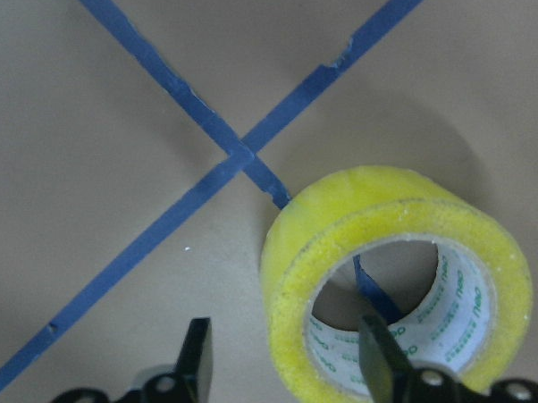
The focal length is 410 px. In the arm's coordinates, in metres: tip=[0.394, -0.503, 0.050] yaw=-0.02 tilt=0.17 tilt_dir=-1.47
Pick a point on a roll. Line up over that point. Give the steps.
Roll: pixel (467, 327)
Going straight down, the gripper lands at: (283, 329)
Error right in the image ≈ 0.087 m
Error up in the image ≈ -0.013 m
Image right, in the arm's axes = (cos(yaw), sin(yaw)) = (cos(-0.02), sin(-0.02)) = (1.000, -0.020)
Image up, in the arm's axes = (-sin(yaw), cos(yaw)) = (0.020, 1.000)
Move = error right × image right + error up × image up = 0.087 × (1.000, -0.020) + (-0.013) × (0.020, 1.000) = (0.087, -0.015) m
New position = tip + move = (0.394, -0.503) + (0.087, -0.015) = (0.481, -0.518) m
Distance to move = √(0.087² + (-0.015)²) = 0.088 m
Lined up to begin with (within 0.02 m)? 0.088 ≥ 0.02, so no
